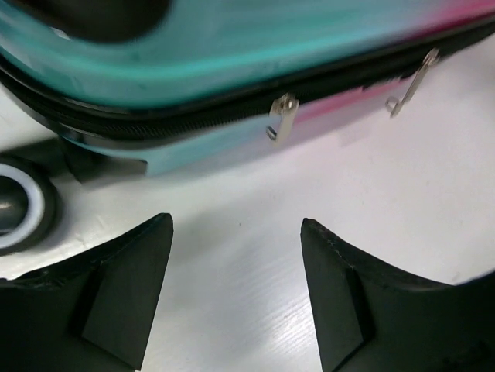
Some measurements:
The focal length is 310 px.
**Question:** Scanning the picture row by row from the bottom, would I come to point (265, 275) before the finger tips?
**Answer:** yes

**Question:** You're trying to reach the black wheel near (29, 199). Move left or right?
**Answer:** left

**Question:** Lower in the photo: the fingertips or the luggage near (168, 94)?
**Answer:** the fingertips

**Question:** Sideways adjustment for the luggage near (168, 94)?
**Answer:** left: 2.3 cm

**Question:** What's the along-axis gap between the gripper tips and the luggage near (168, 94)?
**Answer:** 1.5 cm

